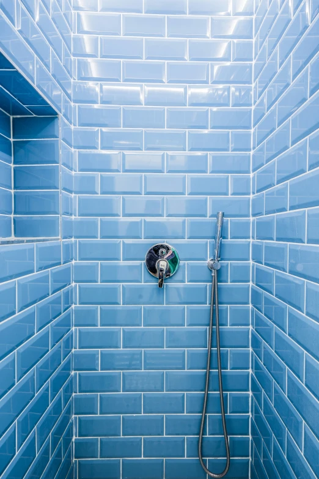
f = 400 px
width of the round valve trim plate at (162, 255) - 0.12 m
width of the handheld shower head at (218, 235) - 0.02 m
width of the chrome lever handle at (161, 271) - 0.03 m
the handheld shower head at (218, 235) length estimate - 0.17 m
